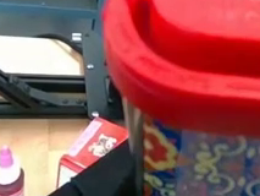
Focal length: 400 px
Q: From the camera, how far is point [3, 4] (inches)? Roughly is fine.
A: About 74 inches.
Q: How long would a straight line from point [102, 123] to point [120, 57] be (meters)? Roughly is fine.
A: Close to 0.39 meters.
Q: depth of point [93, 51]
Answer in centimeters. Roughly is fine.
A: 69 centimeters.
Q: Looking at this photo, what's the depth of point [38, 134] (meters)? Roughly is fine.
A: Estimated at 0.57 meters.
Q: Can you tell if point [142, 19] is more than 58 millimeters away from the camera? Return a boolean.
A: false
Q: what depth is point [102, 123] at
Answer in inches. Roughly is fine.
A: 17 inches, roughly.
